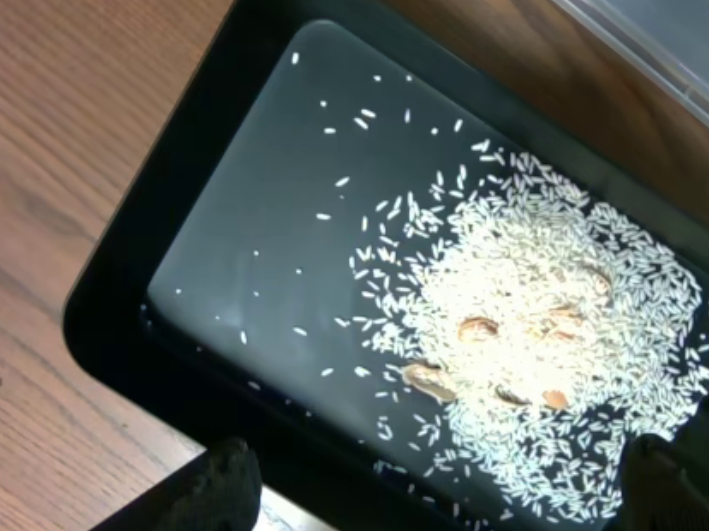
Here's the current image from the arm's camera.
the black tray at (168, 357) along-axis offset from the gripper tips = 0.146 m
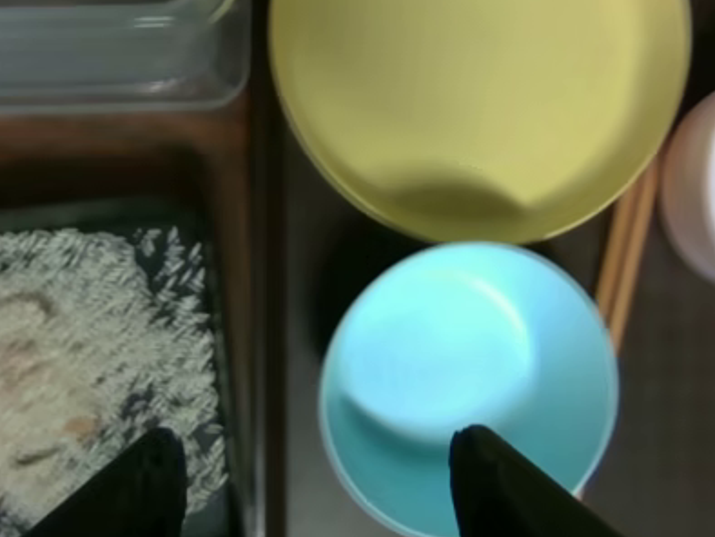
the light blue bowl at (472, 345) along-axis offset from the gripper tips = 0.156 m
